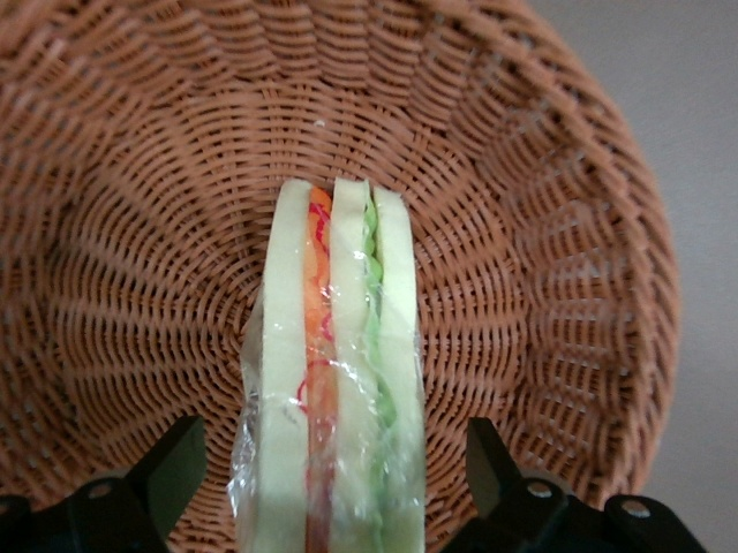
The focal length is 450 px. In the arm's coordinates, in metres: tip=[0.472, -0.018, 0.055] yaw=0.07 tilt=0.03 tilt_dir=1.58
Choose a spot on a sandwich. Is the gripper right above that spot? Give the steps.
Sandwich: pixel (334, 380)
Spot straight below the gripper: (339, 425)
Gap right in the image ≈ 0.001 m
Gap up in the image ≈ 0.029 m
Image right, in the arm's axes = (cos(yaw), sin(yaw)) = (cos(0.07), sin(0.07)) = (0.998, 0.070)
Image up, in the arm's axes = (-sin(yaw), cos(yaw)) = (-0.070, 0.998)
Move = gap right * image right + gap up * image up = 0.001 * (0.998, 0.070) + 0.029 * (-0.070, 0.998) = (-0.001, 0.029) m
Target = tip + move = (0.472, -0.018) + (-0.001, 0.029) = (0.471, 0.011) m
Length of the move = sqrt((-0.001)^2 + 0.029^2) = 0.029 m
Lined up (within 0.02 m)? 0.029 >= 0.02, so no
